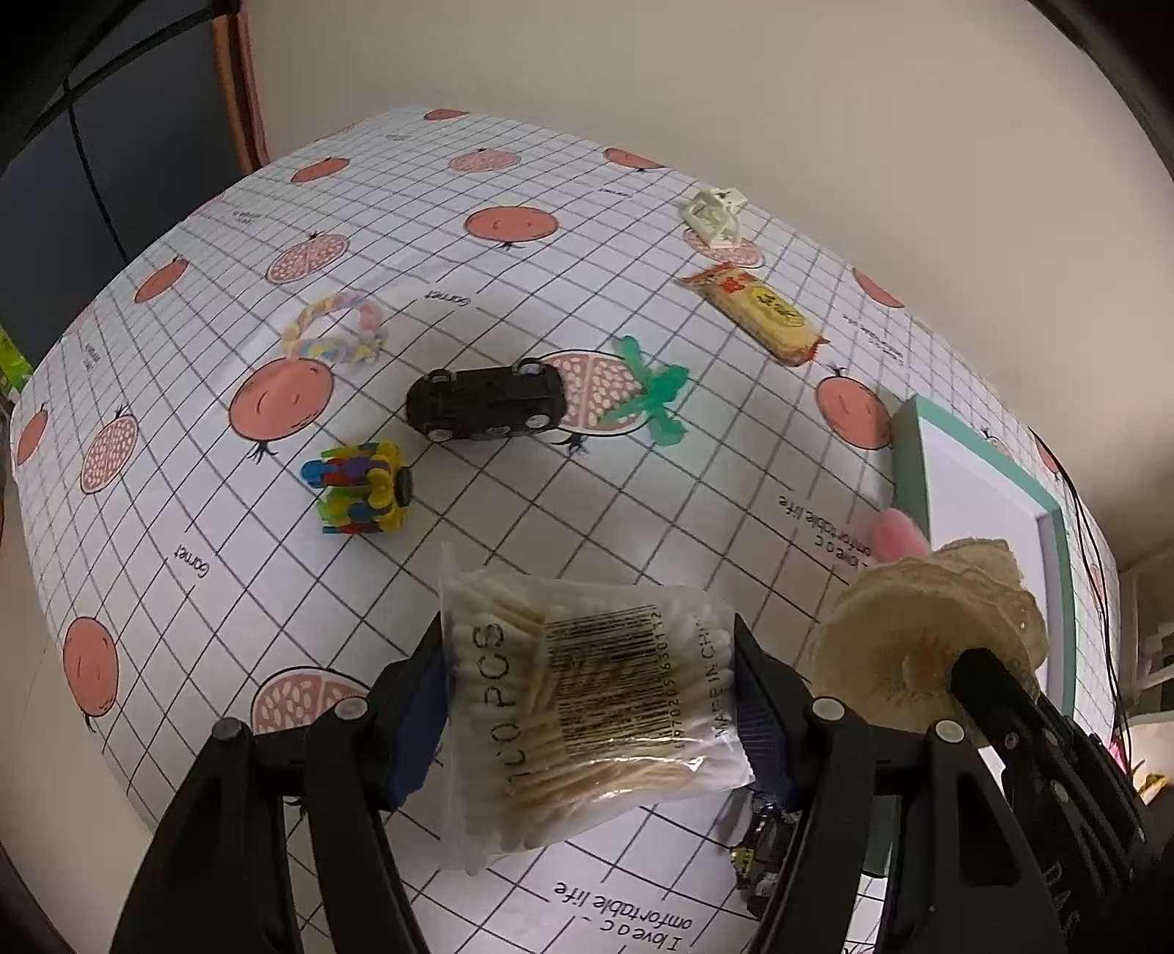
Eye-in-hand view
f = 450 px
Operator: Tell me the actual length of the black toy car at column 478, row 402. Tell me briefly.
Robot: Roughly 73 millimeters.
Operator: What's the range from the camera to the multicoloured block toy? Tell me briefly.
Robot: 164 millimeters or so.
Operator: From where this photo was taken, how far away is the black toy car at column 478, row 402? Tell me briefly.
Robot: Maybe 196 millimeters.
